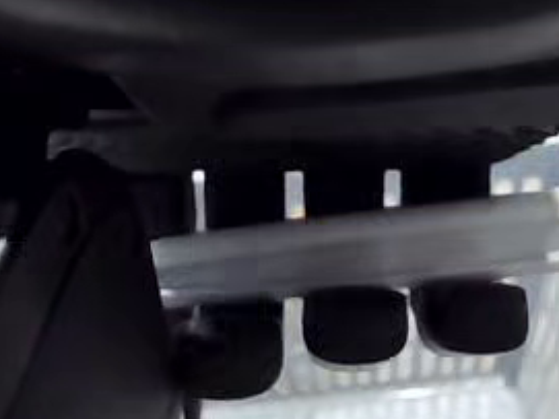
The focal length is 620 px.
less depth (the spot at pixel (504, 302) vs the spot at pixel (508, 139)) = the spot at pixel (508, 139)
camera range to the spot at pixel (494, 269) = 10.3 centimeters
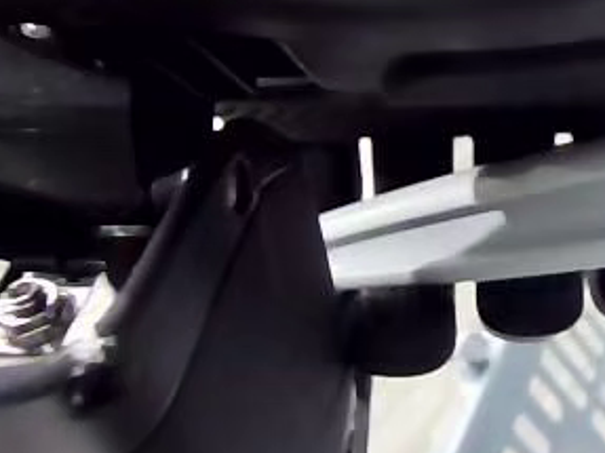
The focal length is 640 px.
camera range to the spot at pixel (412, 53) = 6.0 centimeters
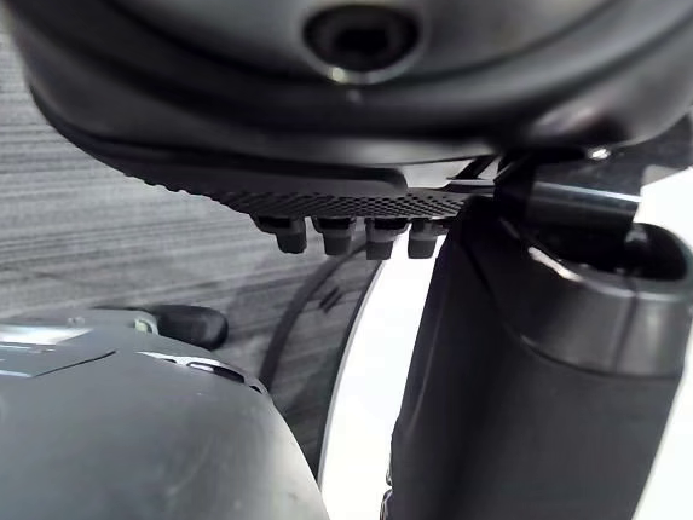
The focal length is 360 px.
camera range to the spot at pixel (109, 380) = 16.8 centimeters
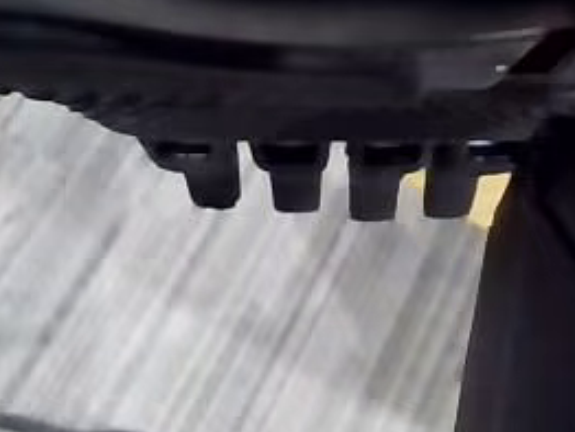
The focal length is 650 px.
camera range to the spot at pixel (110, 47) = 6.0 centimeters
